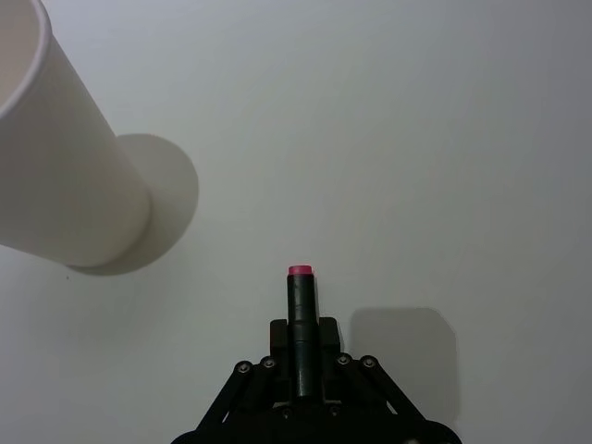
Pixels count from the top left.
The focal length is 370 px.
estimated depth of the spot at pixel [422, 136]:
220 mm
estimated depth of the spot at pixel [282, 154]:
221 mm
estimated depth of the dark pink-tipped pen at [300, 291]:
160 mm
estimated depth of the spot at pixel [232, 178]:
217 mm
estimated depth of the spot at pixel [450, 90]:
230 mm
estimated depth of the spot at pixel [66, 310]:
193 mm
